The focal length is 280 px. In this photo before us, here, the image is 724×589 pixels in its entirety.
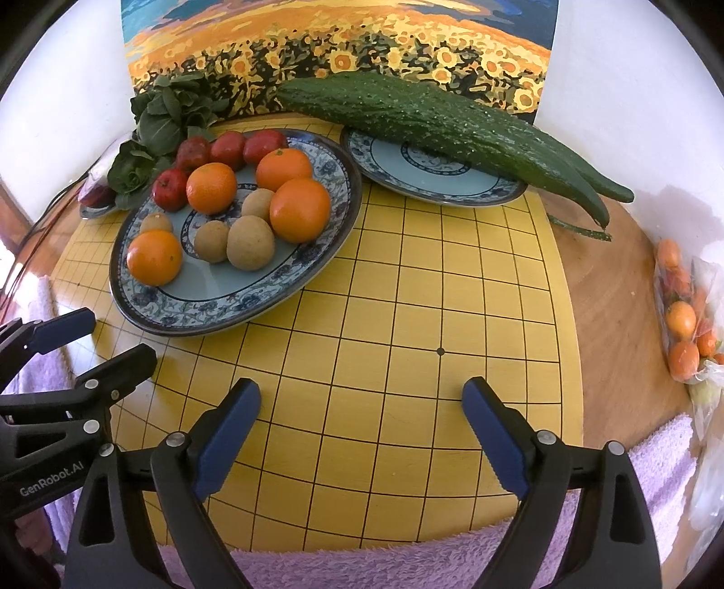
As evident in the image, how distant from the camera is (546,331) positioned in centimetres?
12.9

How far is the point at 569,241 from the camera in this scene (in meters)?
0.166

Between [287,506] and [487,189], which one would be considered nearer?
[287,506]

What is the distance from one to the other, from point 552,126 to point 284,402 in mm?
384

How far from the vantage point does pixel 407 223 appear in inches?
6.35

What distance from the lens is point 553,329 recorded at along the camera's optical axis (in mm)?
130

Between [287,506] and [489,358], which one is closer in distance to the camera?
[287,506]

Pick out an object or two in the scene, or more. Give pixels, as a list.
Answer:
- clear bag [692, 312]

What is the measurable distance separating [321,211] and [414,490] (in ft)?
0.436

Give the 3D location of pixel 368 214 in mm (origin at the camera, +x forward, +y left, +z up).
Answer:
(164, -4, 54)

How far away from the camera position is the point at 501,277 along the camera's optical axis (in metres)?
0.145

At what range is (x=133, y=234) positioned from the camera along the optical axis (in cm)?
14.5

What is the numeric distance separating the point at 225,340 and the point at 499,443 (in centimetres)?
12.7

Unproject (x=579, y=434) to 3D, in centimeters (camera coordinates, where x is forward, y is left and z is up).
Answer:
(10.2, -11.5, -6.9)

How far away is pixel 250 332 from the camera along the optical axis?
129 millimetres

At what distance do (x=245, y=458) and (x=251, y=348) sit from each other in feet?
0.173

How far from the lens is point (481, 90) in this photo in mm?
209

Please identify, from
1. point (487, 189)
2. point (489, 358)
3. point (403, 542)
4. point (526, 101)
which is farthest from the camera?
point (526, 101)
